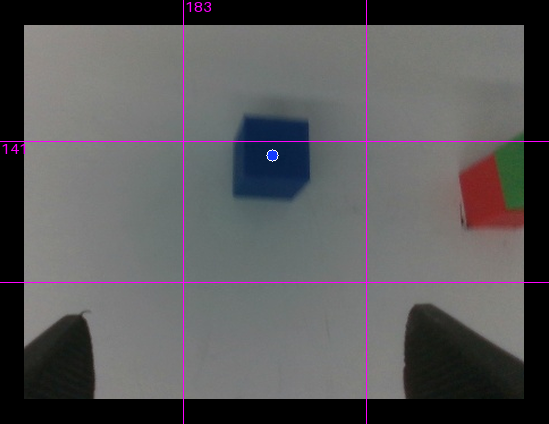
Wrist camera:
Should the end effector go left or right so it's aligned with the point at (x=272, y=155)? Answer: Right
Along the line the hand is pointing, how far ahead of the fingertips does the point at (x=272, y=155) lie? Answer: 10.8 in
